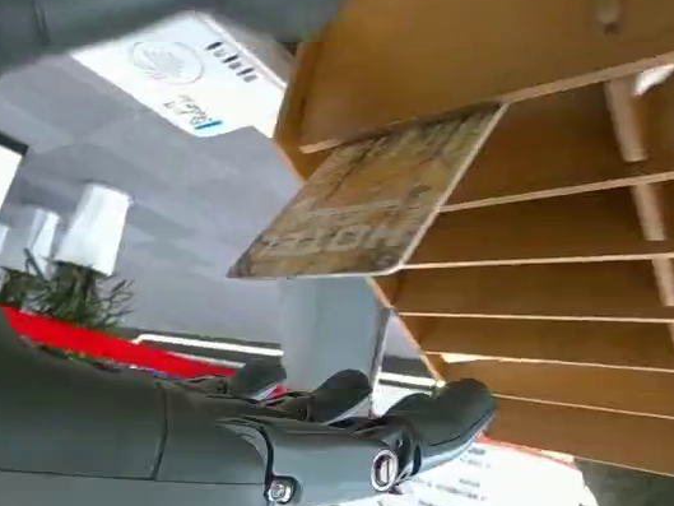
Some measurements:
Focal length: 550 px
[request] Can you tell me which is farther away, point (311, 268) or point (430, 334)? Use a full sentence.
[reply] Of point (311, 268) and point (430, 334), the more distant from the viewpoint is point (430, 334).
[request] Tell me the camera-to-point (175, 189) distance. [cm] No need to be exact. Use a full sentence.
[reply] The camera is separated from point (175, 189) by 266cm.
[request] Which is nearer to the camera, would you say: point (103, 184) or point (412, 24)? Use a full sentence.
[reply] Comparing point (103, 184) and point (412, 24), the smaller distance from the camera belongs to point (412, 24).
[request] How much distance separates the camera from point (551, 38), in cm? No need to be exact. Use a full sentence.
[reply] Seen from the camera, point (551, 38) lies at a depth of 13cm.
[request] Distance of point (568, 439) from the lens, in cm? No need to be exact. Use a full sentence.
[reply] In this image, the depth of point (568, 439) is roughly 23cm.
